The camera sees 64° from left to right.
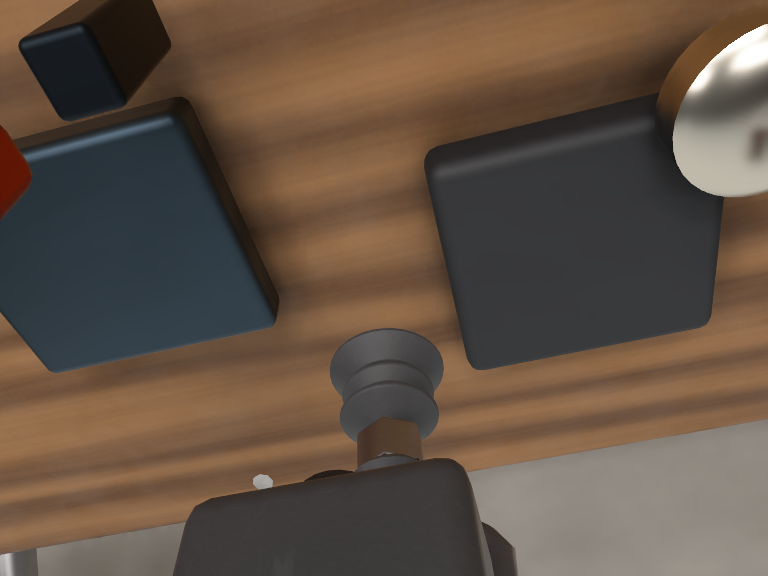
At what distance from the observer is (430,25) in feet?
0.821

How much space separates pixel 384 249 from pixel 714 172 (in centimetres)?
15.2

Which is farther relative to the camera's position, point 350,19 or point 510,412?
point 510,412

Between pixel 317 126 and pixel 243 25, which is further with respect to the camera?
pixel 317 126

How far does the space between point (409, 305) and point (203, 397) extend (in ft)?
0.472

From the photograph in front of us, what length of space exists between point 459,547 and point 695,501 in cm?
123.0

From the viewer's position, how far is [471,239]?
281 millimetres

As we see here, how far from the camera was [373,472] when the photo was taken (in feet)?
0.214

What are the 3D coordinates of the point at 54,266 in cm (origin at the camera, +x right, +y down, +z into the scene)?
(-15.3, -1.0, 28.5)

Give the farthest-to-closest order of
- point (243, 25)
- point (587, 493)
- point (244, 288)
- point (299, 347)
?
point (587, 493) → point (299, 347) → point (244, 288) → point (243, 25)

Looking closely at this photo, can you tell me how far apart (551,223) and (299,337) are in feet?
0.511

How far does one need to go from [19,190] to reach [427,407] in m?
0.096

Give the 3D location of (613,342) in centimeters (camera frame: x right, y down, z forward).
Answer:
(12.2, 2.9, 32.5)

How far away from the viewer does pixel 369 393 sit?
11.8cm

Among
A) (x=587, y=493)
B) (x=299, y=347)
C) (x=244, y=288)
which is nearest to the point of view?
(x=244, y=288)

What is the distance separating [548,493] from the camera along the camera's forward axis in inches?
46.33

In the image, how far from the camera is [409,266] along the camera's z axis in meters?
0.324

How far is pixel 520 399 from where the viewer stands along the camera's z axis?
391 mm

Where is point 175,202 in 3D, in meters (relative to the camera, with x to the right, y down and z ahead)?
(-0.091, -0.037, 0.266)

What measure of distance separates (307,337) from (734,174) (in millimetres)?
225

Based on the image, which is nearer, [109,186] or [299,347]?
[109,186]

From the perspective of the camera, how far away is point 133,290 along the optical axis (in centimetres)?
29.5

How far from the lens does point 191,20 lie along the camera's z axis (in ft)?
0.807
